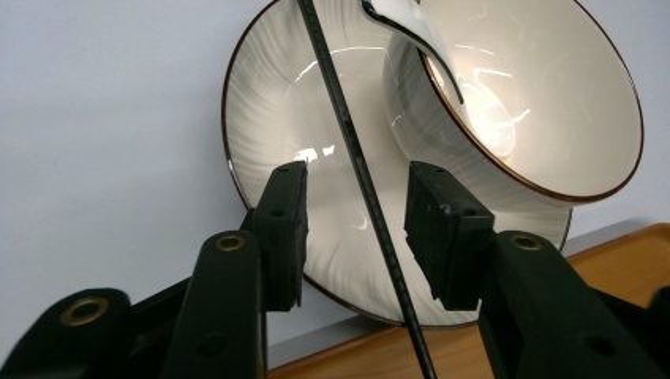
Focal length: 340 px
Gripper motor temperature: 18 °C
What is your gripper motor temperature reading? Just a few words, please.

18 °C

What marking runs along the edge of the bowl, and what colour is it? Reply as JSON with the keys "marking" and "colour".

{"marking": "thin rim line", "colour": "brown"}

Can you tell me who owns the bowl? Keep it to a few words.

Can't tell from the photo.

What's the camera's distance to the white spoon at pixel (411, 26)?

About 10.0 centimeters.

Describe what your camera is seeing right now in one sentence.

My open black gripper jaws are in front of some pale, glossy dishes, with a long thin dark stick lying across the view and a wooden surface at the lower right.

